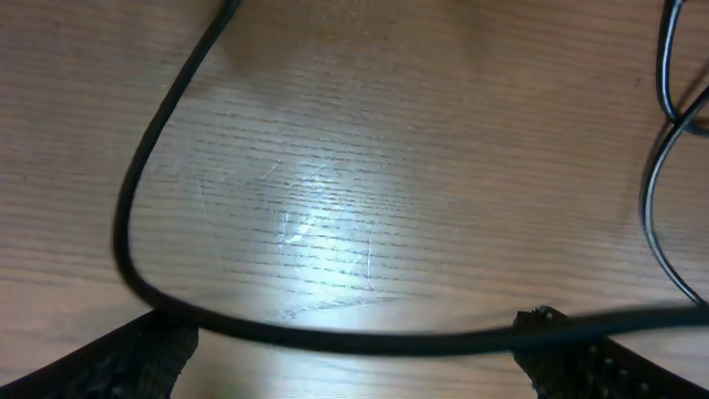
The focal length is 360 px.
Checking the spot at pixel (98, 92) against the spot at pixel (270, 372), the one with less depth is the spot at pixel (98, 92).
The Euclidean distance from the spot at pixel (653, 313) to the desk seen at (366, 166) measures 251 mm.
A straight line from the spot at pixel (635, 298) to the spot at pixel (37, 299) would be 379 mm long.
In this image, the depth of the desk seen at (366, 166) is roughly 180 mm.
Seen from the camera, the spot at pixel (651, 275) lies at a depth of 244 mm.
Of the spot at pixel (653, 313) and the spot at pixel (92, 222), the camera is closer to the spot at pixel (92, 222).
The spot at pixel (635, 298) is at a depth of 254 mm.
